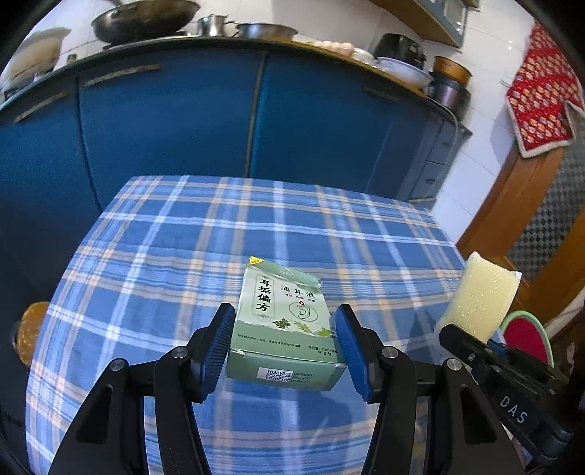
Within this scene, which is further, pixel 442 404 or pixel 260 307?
pixel 260 307

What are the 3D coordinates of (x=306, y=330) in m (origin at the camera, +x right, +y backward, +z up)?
(0.010, -0.111, -0.042)

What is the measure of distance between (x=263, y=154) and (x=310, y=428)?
1.760 feet

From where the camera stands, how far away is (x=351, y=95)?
1.579 ft

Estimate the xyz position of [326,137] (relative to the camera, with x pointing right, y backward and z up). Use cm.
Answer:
(10.6, -55.6, 30.6)

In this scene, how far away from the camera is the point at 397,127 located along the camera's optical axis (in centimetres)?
63.5

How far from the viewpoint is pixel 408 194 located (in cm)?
99.2

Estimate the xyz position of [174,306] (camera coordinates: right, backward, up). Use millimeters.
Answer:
(-99, -175, -50)

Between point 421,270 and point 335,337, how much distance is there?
213 millimetres

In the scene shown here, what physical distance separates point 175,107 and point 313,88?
0.315 m

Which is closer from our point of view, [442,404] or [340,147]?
[442,404]

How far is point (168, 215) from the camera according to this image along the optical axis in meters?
0.257

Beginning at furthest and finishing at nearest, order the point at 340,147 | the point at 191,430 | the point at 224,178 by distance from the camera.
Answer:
the point at 340,147 → the point at 224,178 → the point at 191,430

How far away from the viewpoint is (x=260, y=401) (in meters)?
0.135

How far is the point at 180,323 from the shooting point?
16.5 cm

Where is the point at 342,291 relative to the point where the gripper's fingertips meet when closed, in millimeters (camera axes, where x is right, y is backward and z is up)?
(55, -88, -7)

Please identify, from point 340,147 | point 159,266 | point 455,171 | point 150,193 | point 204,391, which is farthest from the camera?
point 455,171

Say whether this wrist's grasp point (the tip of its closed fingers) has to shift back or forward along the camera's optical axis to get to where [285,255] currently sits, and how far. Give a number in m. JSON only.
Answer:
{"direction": "forward", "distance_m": 0.110}

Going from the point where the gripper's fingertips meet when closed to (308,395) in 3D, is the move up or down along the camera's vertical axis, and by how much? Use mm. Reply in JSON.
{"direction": "down", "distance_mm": 74}

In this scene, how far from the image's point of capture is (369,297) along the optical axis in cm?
21.7

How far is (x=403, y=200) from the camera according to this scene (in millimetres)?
1008

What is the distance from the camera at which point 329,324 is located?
12.0 cm

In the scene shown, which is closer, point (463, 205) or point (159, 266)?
point (159, 266)

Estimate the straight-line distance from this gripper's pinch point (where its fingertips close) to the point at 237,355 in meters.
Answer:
0.048

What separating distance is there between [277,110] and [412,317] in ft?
1.576

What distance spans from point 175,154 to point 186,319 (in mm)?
386

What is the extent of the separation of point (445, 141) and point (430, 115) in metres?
0.263
